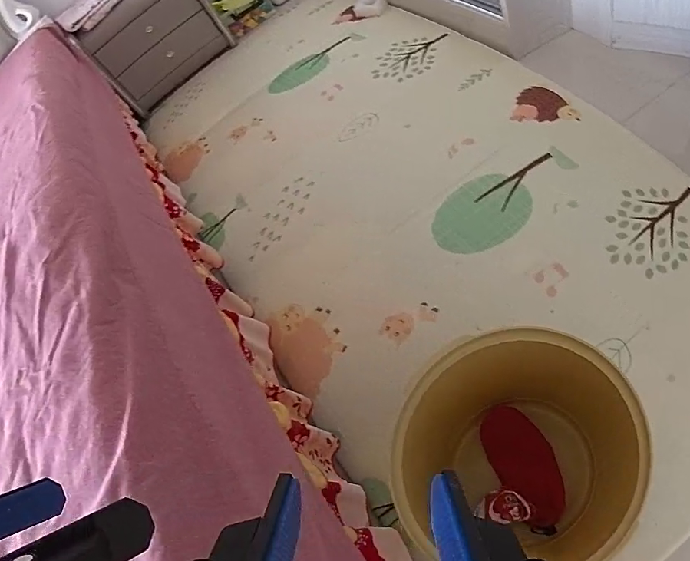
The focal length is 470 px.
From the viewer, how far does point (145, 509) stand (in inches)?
4.97

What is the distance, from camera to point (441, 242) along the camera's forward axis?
0.881 meters

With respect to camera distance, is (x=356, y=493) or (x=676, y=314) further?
(x=676, y=314)

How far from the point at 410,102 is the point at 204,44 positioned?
88.2 cm

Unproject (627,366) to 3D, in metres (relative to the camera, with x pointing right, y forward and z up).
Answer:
(0.458, 0.658, -0.122)

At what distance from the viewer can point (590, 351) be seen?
0.445 m

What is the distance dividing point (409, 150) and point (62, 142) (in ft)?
2.284

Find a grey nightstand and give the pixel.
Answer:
(155, 34)

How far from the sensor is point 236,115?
4.311 ft

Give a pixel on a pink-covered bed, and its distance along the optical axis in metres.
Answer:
(43,328), 0.413 metres

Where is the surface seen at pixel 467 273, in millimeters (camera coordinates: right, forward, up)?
(219, 834, 16)

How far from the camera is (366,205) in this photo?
0.982m

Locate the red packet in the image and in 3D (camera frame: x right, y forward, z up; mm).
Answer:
(523,457), at (267, 630, -256)

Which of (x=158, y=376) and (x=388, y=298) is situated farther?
(x=388, y=298)

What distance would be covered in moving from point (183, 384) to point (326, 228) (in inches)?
24.35

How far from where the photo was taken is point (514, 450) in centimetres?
64.0

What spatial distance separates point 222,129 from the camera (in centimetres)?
130.6

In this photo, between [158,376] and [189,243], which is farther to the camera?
[189,243]

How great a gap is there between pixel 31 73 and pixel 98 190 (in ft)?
2.327

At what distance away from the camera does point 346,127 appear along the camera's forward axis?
1.117 m

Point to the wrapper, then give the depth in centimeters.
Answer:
[508,506], 60.0 centimeters
